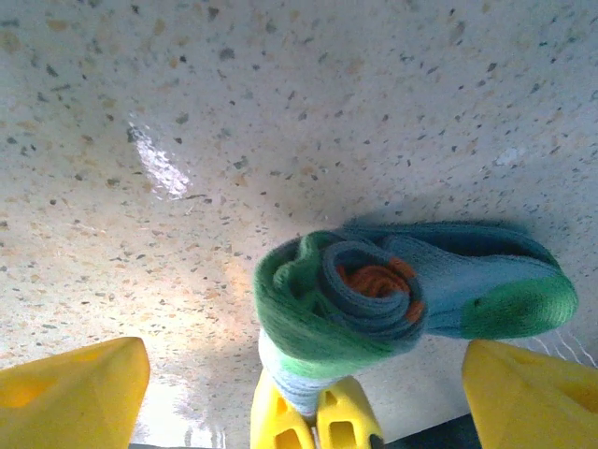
### What is the distance between the camera and the blue-grey sock near [374, 290]?
0.109 meters.

### What's the z-distance of pixel [192, 250] from the camera?
0.120 meters.

### Distance from camera: which is greater, pixel [438, 255] or pixel [367, 180]?
Pixel [438, 255].

